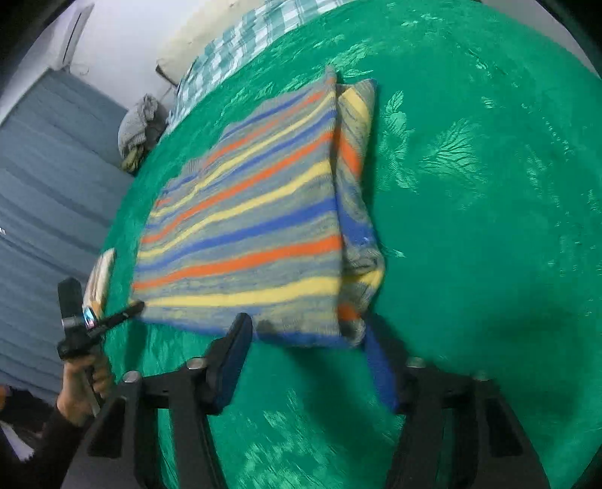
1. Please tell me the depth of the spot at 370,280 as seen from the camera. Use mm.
103 millimeters
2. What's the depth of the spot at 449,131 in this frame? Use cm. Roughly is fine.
10 centimeters
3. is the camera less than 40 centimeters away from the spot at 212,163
Yes
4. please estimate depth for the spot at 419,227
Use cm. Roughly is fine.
10 centimeters
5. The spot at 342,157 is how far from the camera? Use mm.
125 millimeters
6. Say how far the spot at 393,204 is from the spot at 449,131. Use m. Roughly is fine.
0.06 meters
